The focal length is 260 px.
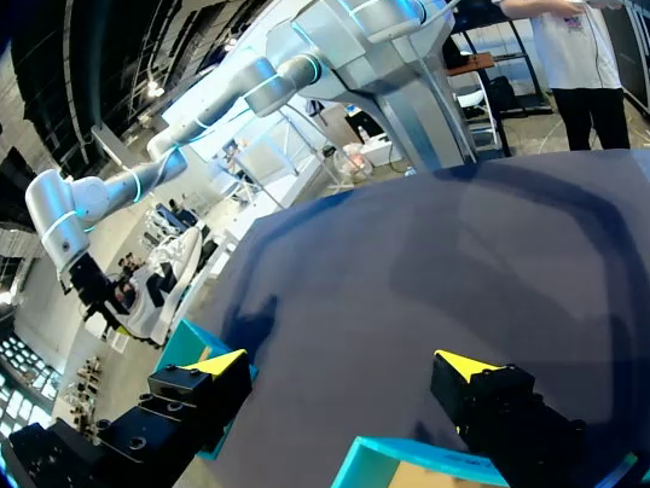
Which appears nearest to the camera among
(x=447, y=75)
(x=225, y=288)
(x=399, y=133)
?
(x=447, y=75)

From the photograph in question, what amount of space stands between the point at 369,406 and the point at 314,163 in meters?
3.595

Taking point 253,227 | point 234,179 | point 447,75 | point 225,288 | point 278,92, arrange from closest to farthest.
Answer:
point 278,92
point 447,75
point 225,288
point 253,227
point 234,179

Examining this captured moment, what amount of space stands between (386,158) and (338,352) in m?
2.345

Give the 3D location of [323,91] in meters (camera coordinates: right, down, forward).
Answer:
(-0.015, -0.559, 0.815)

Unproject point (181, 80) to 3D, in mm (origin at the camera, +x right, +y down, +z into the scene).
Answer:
(-3223, -3654, 4144)

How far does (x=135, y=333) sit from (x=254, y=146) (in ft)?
13.088

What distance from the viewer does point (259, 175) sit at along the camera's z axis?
4.576 m

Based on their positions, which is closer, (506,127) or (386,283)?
(386,283)

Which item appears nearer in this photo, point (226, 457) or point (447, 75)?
point (226, 457)

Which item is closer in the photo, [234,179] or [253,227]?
[253,227]

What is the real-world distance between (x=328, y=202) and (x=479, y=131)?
1733mm

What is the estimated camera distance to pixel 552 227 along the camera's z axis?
0.326 m

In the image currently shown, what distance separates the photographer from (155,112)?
4.808m

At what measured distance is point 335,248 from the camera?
2.326 ft

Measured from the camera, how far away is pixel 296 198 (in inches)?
135.21

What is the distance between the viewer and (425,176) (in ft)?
2.186

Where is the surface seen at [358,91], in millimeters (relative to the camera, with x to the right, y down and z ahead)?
(111, -558, 806)

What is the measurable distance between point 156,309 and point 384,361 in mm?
456

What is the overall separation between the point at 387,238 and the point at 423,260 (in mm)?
131

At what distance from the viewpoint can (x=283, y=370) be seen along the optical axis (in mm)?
520

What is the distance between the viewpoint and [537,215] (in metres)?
0.364

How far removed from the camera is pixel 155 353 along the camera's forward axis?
3.291 meters
